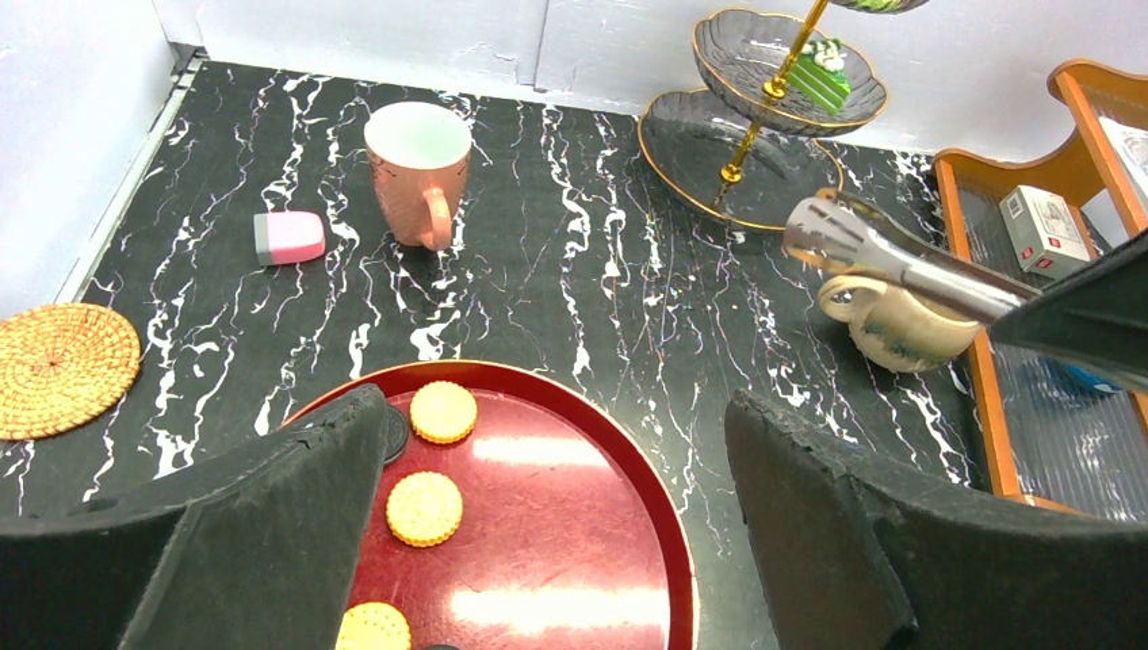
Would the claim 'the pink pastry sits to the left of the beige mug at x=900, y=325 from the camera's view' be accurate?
yes
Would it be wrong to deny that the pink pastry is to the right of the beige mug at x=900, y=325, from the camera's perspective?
no
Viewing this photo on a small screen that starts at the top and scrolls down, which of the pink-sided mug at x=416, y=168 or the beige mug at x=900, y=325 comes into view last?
the beige mug
